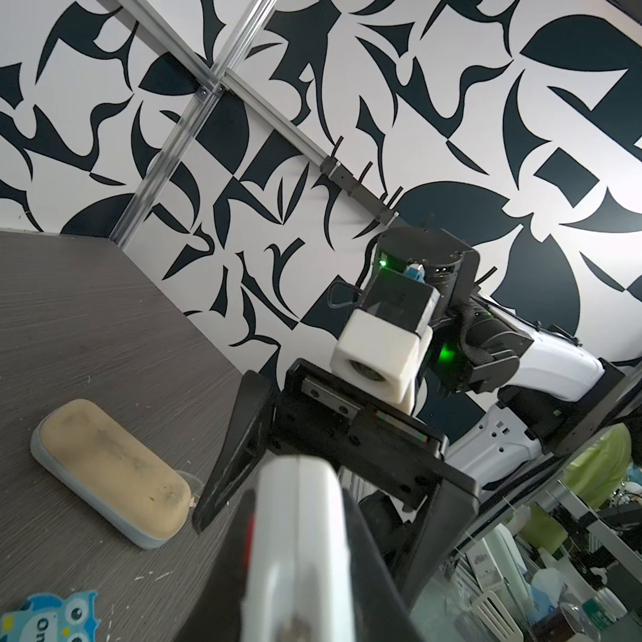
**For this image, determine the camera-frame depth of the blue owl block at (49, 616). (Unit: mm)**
It's about 275 mm away.

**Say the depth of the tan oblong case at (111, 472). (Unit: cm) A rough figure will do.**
37 cm, roughly.

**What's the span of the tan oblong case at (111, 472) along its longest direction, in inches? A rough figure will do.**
7 in.

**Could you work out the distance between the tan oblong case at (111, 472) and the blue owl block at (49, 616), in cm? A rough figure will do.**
It comes to 11 cm.

